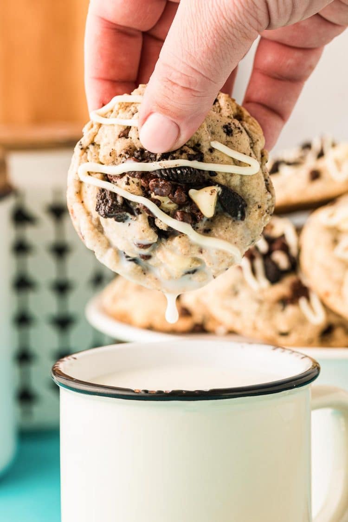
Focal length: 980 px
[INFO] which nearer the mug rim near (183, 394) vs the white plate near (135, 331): mug rim
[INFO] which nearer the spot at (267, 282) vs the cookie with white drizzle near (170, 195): cookie with white drizzle near (170, 195)
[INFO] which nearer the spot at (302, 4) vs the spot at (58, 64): spot at (302, 4)
